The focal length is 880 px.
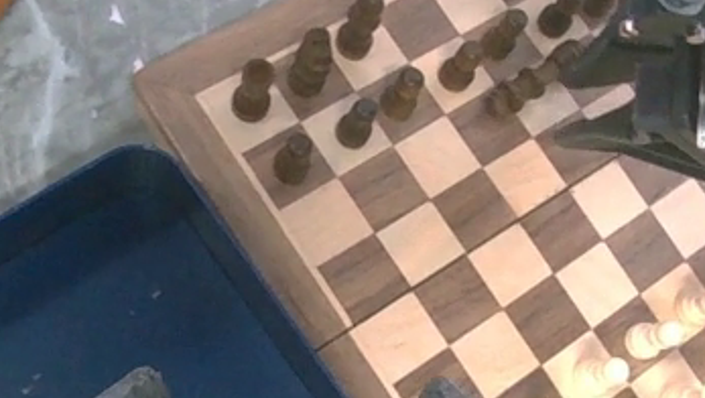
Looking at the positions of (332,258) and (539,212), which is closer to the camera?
(332,258)

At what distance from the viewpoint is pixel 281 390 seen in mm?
375

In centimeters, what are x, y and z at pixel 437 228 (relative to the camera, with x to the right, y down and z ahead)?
(3.7, 1.4, 39.2)

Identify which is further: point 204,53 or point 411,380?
point 204,53

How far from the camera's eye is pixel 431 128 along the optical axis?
0.407 meters

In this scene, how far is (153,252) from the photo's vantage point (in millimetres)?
382

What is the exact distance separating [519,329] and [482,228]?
48 mm

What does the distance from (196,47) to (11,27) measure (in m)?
0.088

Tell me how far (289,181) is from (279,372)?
8.3 cm

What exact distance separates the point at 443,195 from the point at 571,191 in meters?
0.063

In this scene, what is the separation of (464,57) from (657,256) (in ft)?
0.426

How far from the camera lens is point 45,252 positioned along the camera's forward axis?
372mm

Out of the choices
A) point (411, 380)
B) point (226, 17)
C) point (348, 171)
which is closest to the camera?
point (411, 380)

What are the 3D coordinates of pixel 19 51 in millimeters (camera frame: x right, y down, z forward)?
(-152, -66, 401)

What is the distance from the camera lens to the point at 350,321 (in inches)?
14.51

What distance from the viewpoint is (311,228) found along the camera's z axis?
37.9cm

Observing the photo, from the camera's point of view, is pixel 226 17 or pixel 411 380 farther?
pixel 226 17

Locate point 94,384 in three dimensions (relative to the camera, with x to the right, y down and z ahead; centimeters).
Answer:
(-10.8, 7.8, 35.9)

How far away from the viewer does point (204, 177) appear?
0.375m

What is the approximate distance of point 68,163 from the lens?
390 millimetres

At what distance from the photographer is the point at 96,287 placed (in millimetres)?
372

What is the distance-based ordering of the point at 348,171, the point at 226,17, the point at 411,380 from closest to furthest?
the point at 411,380 < the point at 348,171 < the point at 226,17

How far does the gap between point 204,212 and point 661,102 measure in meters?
0.179
